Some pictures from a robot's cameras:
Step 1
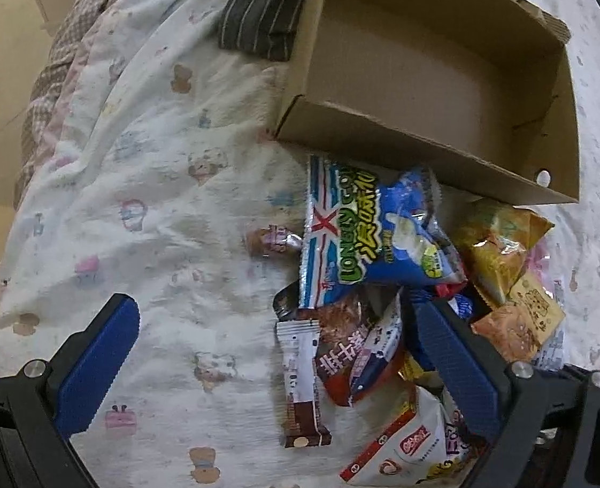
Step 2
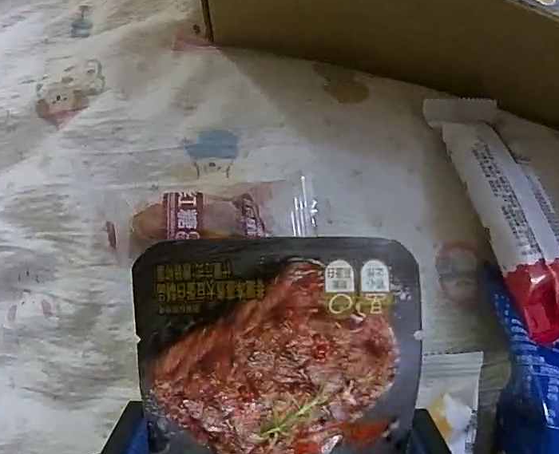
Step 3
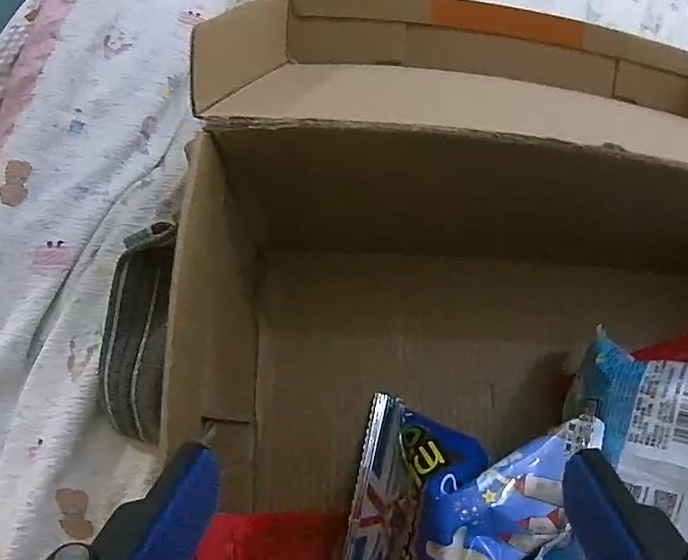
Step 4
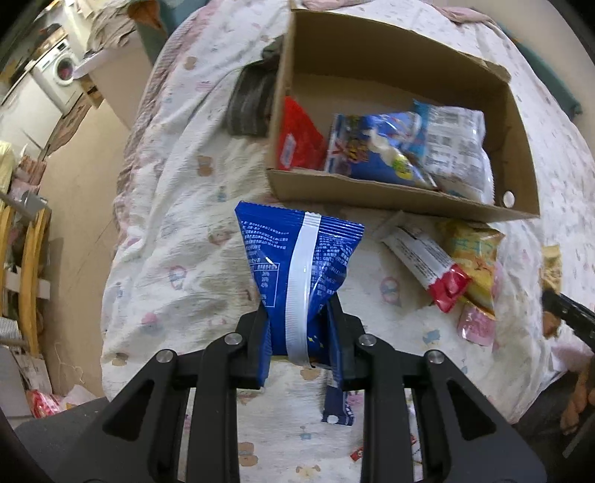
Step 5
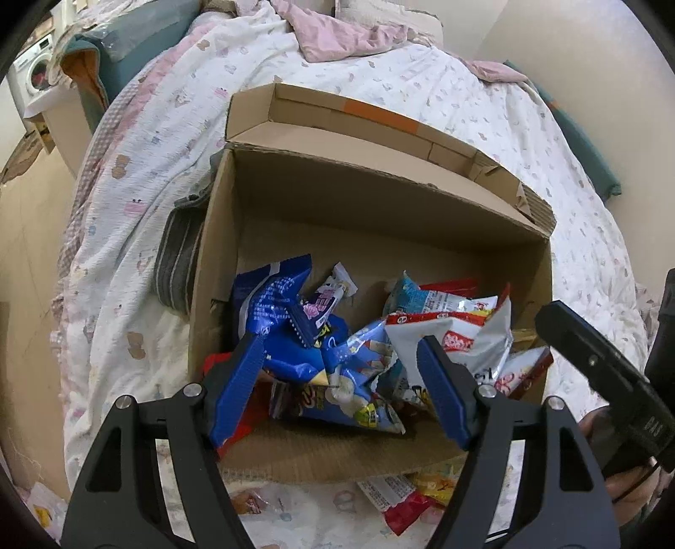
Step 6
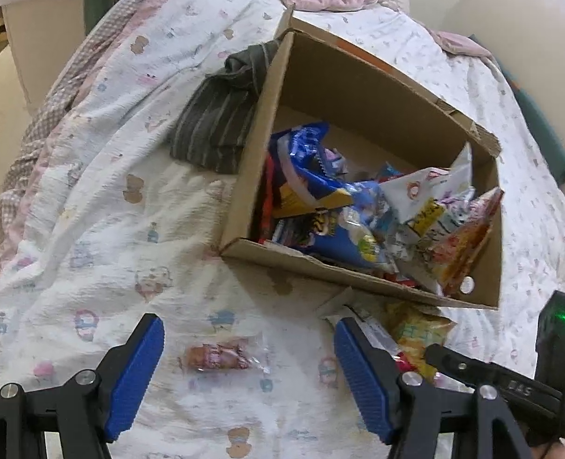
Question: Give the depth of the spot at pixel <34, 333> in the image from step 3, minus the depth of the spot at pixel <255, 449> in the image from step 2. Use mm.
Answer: 160 mm.

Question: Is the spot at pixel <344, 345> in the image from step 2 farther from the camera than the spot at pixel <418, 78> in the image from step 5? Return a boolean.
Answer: False

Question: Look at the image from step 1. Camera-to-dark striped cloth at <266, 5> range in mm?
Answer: 244 mm.

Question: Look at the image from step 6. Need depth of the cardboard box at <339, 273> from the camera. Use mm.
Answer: 185 mm.

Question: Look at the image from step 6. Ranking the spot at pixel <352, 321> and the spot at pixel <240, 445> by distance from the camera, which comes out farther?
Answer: The spot at pixel <240, 445>.

